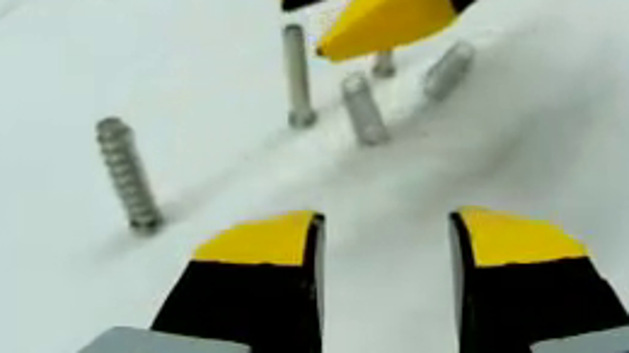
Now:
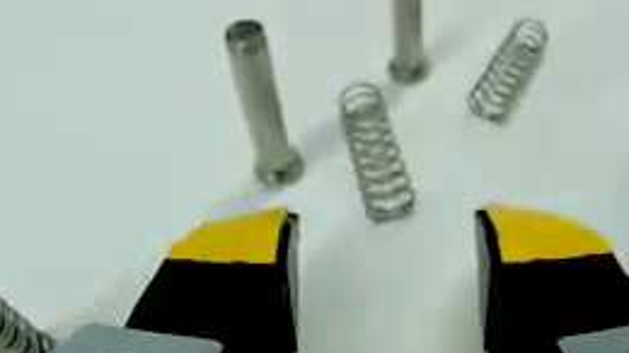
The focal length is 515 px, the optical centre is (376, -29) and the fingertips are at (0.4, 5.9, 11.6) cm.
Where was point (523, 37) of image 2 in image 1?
[460, 52]
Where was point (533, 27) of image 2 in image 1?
[465, 46]
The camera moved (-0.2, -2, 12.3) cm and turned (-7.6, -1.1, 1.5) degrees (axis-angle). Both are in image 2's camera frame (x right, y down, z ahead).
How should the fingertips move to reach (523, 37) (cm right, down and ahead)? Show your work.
Match in image 1: (460, 52)
Lens distortion: small
Corrected for the turn = (460, 52) rotated by (7.6, 1.1, -1.5) degrees = (470, -19)
Parallax in y = -19 − 37 = -56 px
Pixels from centre = -19 − (-29) = 10 px
Depth = (focal length × move down − pixels from centre × move ahead) / parallax = (515 × (-2) − 10 × 12.3) / (-56) = (-1030 − 123) / (-56) = -1153 / (-56) = 20.6 cm
Right of the camera ≈ 6.1 cm
Down from the camera ≈ 2.7 cm
From the fingertips = (right, down, depth) − fingertips = (6.1, 2.7, 20.6) − (0.4, 5.9, 11.6) = (5.7, -3.2, 9.0) cm
Between the fingers? no
